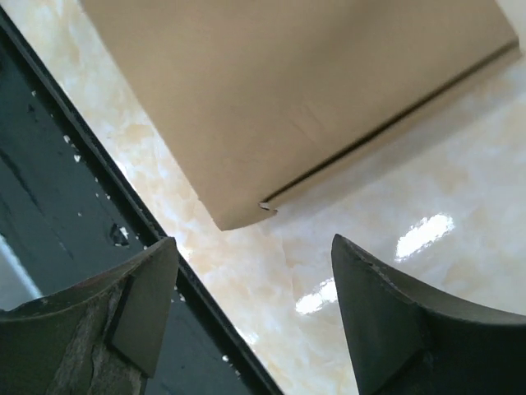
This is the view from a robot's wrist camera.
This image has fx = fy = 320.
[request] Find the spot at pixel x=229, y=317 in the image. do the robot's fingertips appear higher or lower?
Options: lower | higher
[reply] higher
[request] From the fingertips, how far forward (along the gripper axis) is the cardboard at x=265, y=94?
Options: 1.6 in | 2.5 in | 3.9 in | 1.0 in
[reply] 2.5 in
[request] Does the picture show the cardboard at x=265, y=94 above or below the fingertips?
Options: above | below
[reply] above
